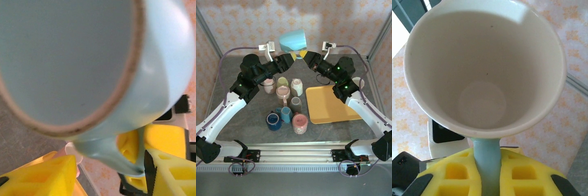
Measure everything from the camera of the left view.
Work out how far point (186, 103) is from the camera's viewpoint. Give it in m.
Around 0.187 meters.
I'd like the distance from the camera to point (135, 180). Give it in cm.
Depth: 13.5 centimeters.
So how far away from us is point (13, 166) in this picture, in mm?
The depth is 518 millimeters.
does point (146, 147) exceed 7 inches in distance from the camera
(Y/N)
N
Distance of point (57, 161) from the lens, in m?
Estimated at 0.082 meters.
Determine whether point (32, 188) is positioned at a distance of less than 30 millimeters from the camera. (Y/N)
N
